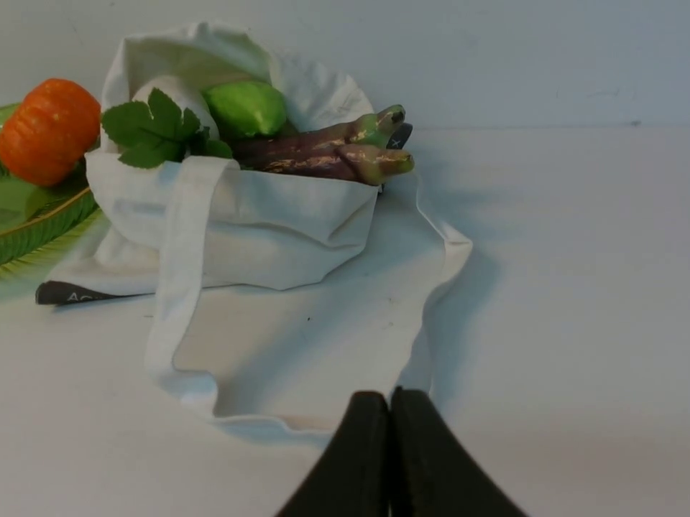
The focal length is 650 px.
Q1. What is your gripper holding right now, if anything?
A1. Nothing

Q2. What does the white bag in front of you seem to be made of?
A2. Cloth, perhaps canvas

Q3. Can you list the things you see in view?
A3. White bag, orange pumpkin-like item, green vegetable, purplish stalks, green leaves, white round item, gripper

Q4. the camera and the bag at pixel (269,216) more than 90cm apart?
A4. no

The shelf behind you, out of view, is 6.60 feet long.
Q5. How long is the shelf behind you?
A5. 6.60 feet

